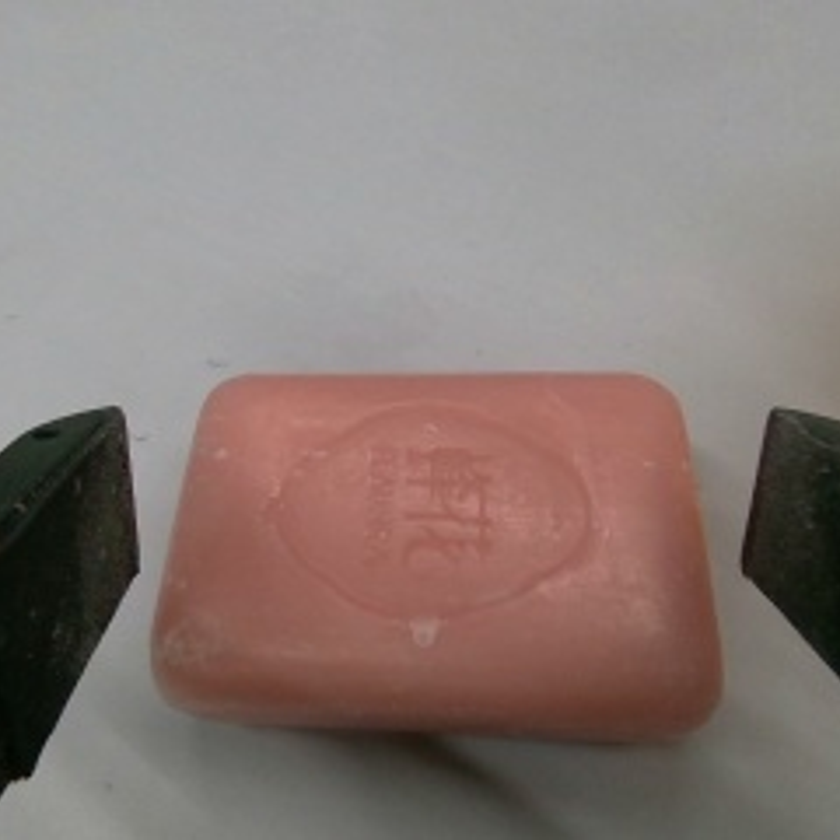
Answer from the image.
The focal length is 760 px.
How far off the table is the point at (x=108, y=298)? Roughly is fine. 0.00 m
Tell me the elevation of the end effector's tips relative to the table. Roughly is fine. 0.03 m
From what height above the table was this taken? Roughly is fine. 0.13 m
